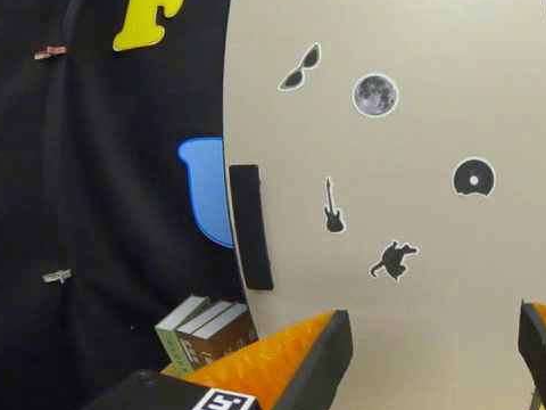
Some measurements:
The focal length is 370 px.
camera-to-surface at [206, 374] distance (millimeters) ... 110
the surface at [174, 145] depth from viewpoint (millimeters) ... 898
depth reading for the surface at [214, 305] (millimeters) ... 601
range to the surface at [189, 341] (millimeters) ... 502
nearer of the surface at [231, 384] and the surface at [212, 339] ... surface at [231, 384]
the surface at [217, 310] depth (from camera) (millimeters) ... 580
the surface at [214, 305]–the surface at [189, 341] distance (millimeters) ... 109
